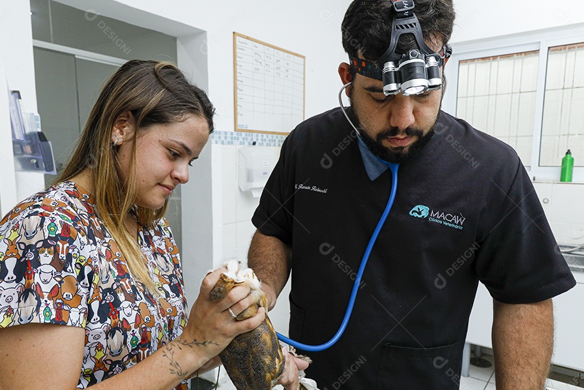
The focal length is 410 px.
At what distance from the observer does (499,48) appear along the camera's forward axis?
3.24 metres

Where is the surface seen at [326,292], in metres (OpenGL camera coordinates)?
(0.10, -0.28, -1.16)

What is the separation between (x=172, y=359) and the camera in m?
0.76

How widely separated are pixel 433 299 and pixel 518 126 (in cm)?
276

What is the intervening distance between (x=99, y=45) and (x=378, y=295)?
334cm

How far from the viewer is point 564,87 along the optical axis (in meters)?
3.09

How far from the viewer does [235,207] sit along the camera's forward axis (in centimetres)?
281

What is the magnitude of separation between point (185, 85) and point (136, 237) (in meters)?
0.39

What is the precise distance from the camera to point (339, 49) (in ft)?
12.3

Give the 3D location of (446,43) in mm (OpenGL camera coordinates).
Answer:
(359, 353, -976)

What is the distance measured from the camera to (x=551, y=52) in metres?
3.10

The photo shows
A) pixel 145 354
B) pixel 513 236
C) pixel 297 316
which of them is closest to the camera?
pixel 145 354

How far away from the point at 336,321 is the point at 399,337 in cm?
17

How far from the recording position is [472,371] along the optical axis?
3102 millimetres

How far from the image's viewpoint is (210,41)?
2.52 metres

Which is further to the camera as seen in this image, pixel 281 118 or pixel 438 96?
pixel 281 118

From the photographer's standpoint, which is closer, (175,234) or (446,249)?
(446,249)

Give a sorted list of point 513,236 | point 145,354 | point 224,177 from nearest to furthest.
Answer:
point 145,354 → point 513,236 → point 224,177

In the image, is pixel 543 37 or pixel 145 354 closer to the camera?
pixel 145 354

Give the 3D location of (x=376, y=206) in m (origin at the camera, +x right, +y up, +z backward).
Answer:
(0.23, -0.03, -1.12)

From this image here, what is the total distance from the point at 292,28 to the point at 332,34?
0.61m

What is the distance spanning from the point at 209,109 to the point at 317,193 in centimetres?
40

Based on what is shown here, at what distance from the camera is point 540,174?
3197 mm
